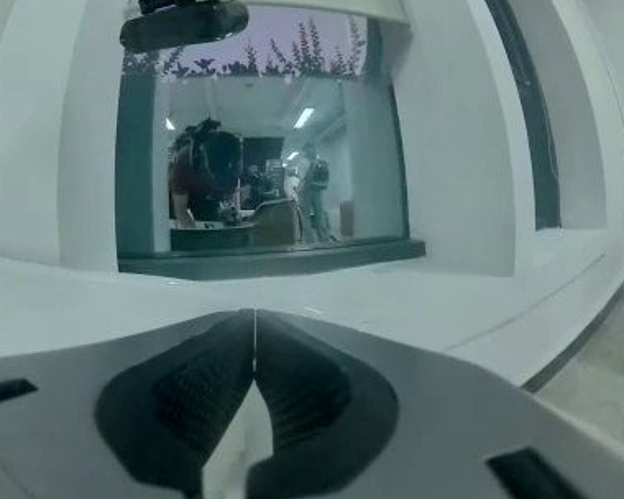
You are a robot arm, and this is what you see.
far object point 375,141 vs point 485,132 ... point 375,141
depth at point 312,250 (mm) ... 678
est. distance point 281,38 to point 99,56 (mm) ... 590
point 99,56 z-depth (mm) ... 282
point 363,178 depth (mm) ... 923
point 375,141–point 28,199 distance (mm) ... 967
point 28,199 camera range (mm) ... 230
